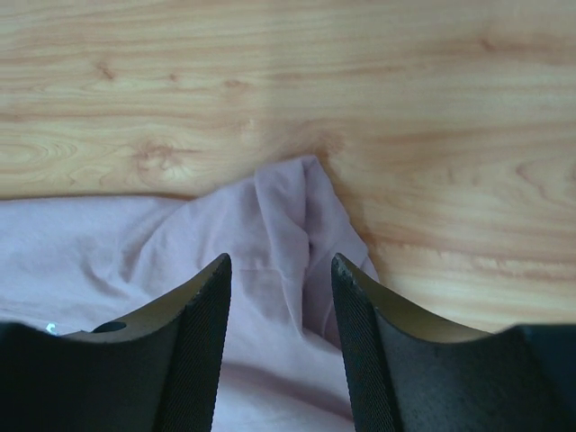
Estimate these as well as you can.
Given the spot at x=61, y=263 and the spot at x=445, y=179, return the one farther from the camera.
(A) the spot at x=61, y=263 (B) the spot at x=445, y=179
A
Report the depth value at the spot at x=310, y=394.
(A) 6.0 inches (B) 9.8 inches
B
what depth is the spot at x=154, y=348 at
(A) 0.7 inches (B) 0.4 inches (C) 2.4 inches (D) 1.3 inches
C
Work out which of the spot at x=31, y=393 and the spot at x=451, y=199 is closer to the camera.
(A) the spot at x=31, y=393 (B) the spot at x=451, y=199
A
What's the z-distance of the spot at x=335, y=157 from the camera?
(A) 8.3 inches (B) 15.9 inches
A
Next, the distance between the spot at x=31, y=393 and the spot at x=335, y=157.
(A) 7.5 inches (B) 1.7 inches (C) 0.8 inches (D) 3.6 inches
A
